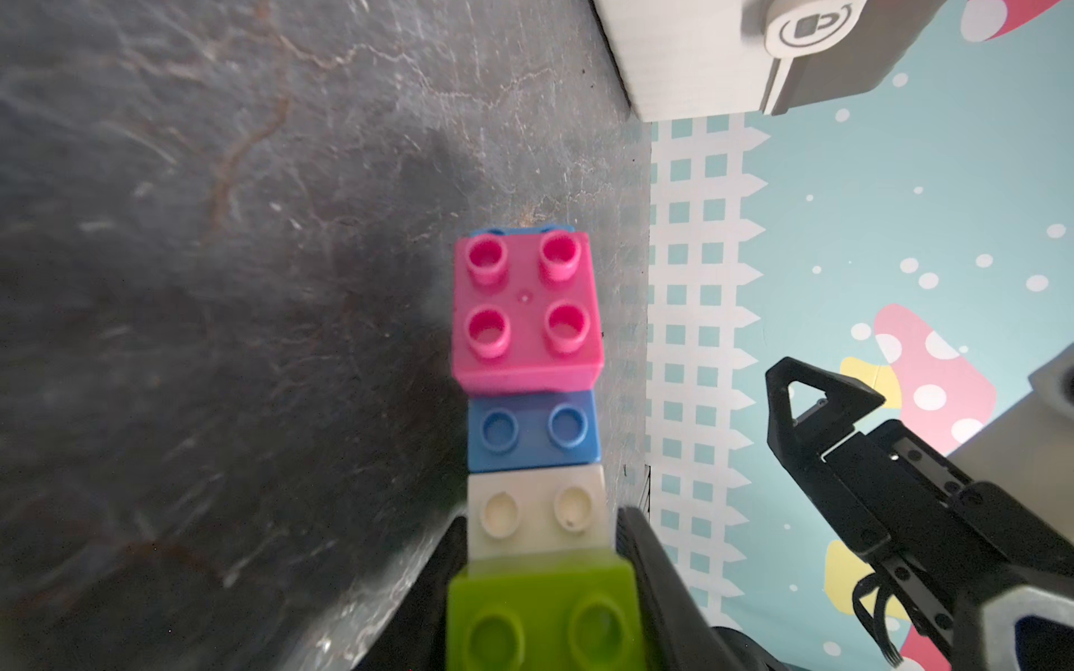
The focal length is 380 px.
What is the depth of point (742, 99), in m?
0.342
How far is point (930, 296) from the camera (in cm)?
46.7
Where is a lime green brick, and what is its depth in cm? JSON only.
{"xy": [538, 611], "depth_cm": 6.5}
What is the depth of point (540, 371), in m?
0.082
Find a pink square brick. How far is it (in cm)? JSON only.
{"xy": [527, 343], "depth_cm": 8.3}
